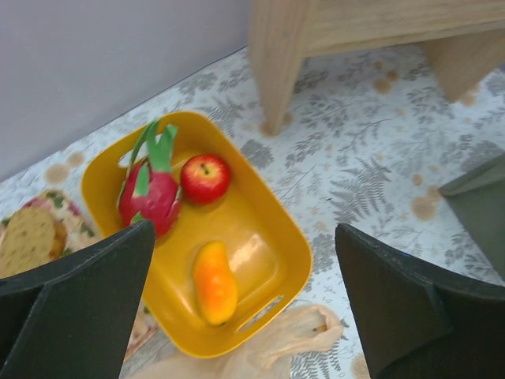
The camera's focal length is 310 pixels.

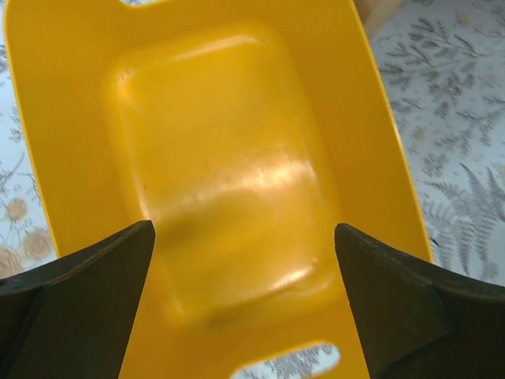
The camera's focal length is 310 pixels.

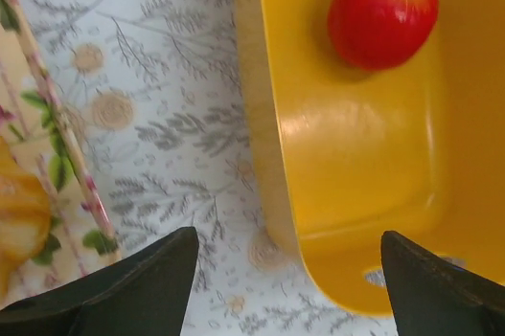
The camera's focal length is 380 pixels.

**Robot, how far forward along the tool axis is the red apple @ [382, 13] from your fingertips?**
18.0 cm

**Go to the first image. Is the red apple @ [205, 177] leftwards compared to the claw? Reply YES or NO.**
YES

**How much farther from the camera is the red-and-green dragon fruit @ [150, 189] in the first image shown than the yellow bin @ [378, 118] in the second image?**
23.4 cm

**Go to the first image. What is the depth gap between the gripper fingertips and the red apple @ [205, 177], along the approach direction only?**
23.5 cm

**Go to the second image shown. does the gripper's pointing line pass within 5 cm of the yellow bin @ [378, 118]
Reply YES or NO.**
NO

